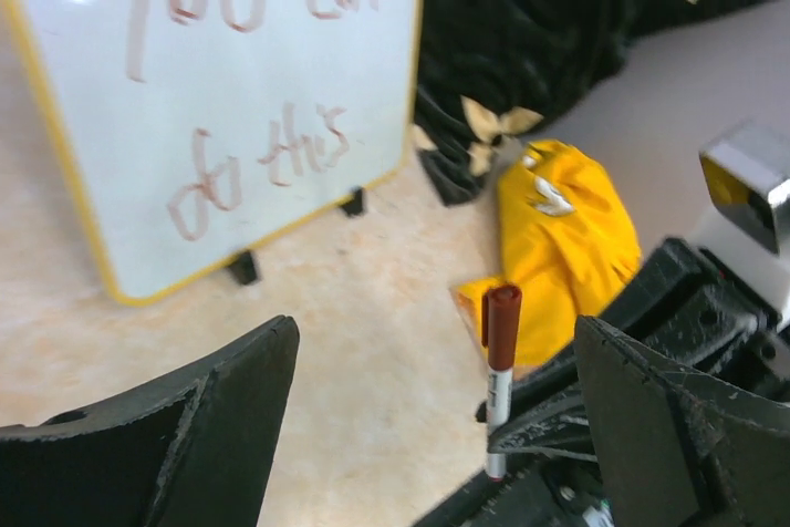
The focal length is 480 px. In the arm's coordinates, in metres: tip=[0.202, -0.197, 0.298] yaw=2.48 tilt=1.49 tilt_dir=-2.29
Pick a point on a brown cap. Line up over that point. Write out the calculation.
Brown cap: pixel (503, 298)
Going straight down, the gripper lands at: (213, 476)
Offset right in the image ≈ 0.030 m
Offset up in the image ≈ 0.021 m
Image right, in the arm's axes = (cos(yaw), sin(yaw)) = (cos(2.48), sin(2.48)) = (-0.789, 0.614)
Image up, in the arm's axes = (-sin(yaw), cos(yaw)) = (-0.614, -0.789)
Move = offset right * image right + offset up * image up = 0.030 * (-0.789, 0.614) + 0.021 * (-0.614, -0.789) = (-0.037, 0.002) m
Goal = tip + move = (0.202, -0.197) + (-0.037, 0.002) = (0.165, -0.195) m
Distance to move = sqrt((-0.037)^2 + 0.002^2) = 0.037 m
Already lined up (within 0.02 m)? 0.037 >= 0.02, so no
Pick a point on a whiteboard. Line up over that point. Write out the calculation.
Whiteboard: pixel (226, 104)
Going straight down, the gripper lands at: (213, 476)
Offset right in the image ≈ -0.079 m (measured in the arm's xy plane; from this camera angle, the point appears right of the landing spot)
Offset up in the image ≈ 0.216 m
Image right, in the arm's axes = (cos(yaw), sin(yaw)) = (cos(2.48), sin(2.48)) = (-0.789, 0.614)
Image up, in the arm's axes = (-sin(yaw), cos(yaw)) = (-0.614, -0.789)
Move = offset right * image right + offset up * image up = -0.079 * (-0.789, 0.614) + 0.216 * (-0.614, -0.789) = (-0.070, -0.219) m
Goal = tip + move = (0.202, -0.197) + (-0.070, -0.219) = (0.132, -0.416) m
Distance to move = sqrt((-0.070)^2 + (-0.219)^2) = 0.230 m
Already lined up (within 0.02 m)? 0.230 >= 0.02, so no
